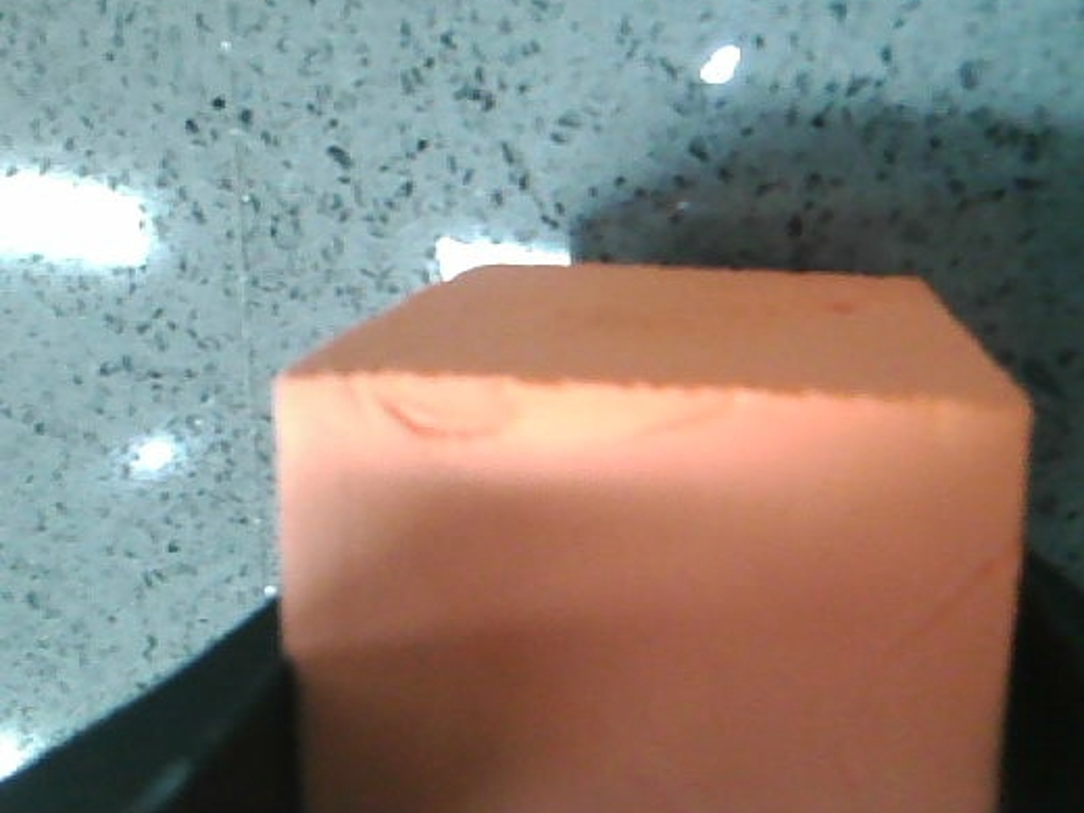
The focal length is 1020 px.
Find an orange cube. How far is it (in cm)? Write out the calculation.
Position in the image: (651, 547)
Opposite edges: (280, 550), (1022, 550)
Span in pixels = 1022 - 280 = 742 px
Physical span ≈ 5.4 cm
Distance from the camera = focal length · physical span / span in pixels = 1020 · 5.4 / 742 = 7.4 cm
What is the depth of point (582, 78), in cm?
14.4
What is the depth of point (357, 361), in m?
0.078
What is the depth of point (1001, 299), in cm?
13.2
